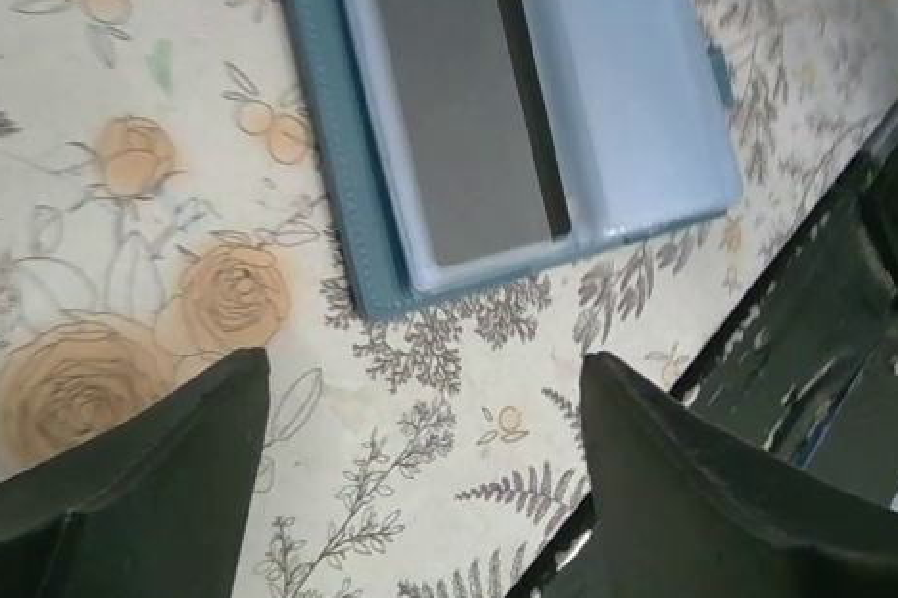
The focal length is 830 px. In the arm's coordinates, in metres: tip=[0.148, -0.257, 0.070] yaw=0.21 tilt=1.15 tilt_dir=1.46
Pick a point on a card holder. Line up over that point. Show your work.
Card holder: at (628, 66)
Going straight down, the gripper lands at: (277, 373)
Error right in the picture ≈ 0.109 m
Error up in the picture ≈ 0.100 m
Picture right, in the arm's axes = (cos(yaw), sin(yaw)) = (cos(0.21), sin(0.21)) = (0.978, 0.208)
Picture up, in the arm's axes = (-sin(yaw), cos(yaw)) = (-0.208, 0.978)
Move = error right · picture right + error up · picture up = 0.109 · (0.978, 0.208) + 0.100 · (-0.208, 0.978) = (0.086, 0.120) m
Target = tip + move = (0.148, -0.257) + (0.086, 0.120) = (0.234, -0.137) m
Distance to move = √(0.086² + 0.120²) = 0.148 m
Lined up before moving (within 0.02 m)? 0.148 ≥ 0.02, so no
